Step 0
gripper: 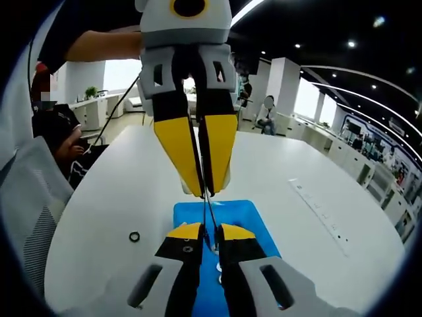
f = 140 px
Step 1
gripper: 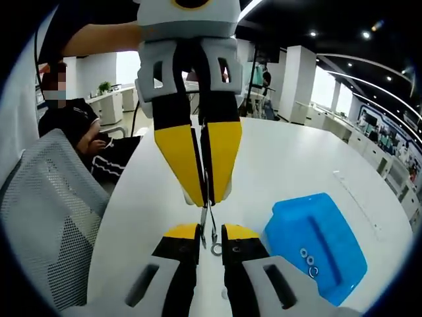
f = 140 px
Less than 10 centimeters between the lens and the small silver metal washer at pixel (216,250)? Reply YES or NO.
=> NO
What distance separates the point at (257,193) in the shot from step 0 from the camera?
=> 31.3 centimeters
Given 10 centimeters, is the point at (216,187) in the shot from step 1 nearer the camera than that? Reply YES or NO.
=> YES
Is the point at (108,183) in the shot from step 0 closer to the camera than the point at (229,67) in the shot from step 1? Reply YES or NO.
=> NO
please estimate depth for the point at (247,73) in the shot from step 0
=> 149.7 centimeters
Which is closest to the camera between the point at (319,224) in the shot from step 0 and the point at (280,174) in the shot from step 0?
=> The point at (319,224) in the shot from step 0
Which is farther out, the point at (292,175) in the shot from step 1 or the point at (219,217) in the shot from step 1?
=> The point at (292,175) in the shot from step 1
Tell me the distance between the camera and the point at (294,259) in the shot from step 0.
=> 16.2 centimeters
